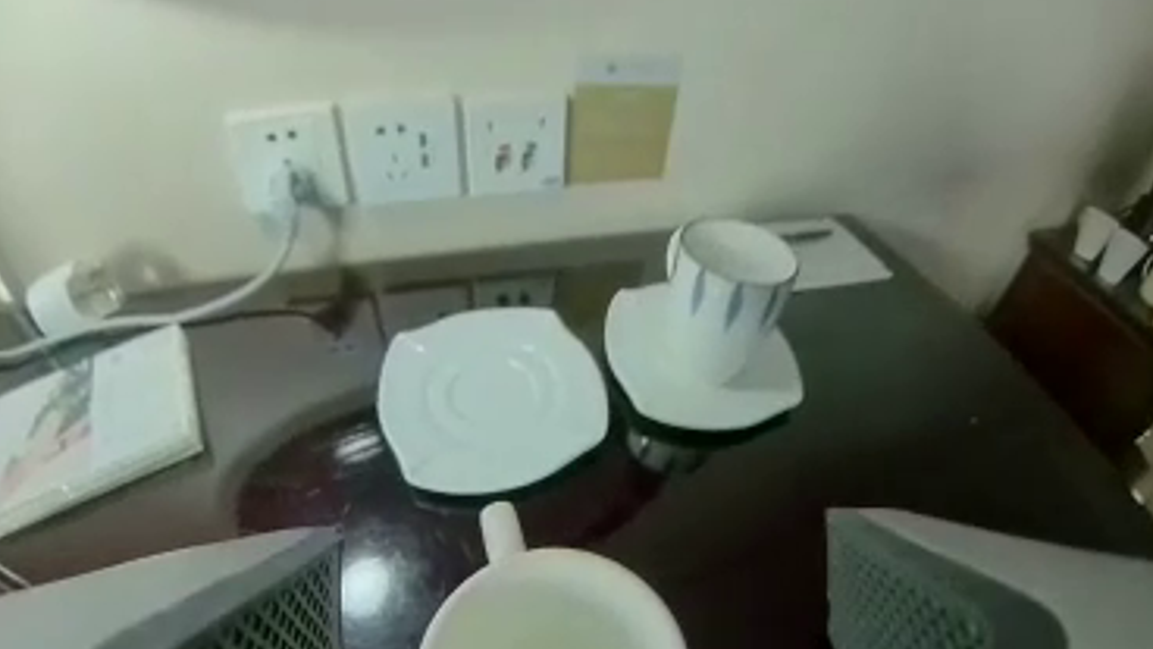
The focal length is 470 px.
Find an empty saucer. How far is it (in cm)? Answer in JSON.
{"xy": [493, 396], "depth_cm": 29.7}
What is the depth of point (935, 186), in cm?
61.6
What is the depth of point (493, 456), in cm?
26.2
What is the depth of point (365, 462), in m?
0.259
